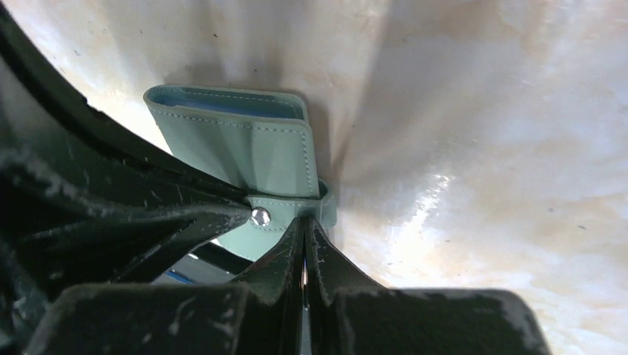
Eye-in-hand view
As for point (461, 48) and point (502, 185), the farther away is point (502, 185).
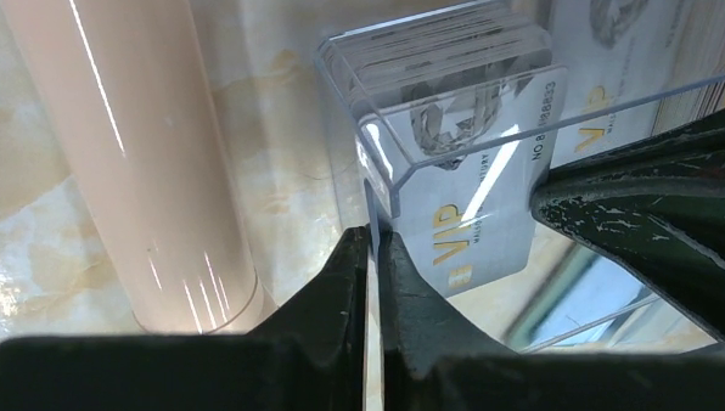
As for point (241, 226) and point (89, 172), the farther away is point (241, 226).
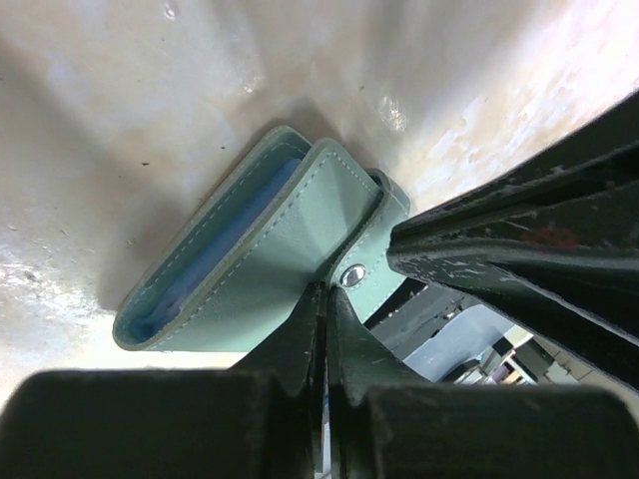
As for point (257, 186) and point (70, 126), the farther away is point (257, 186).
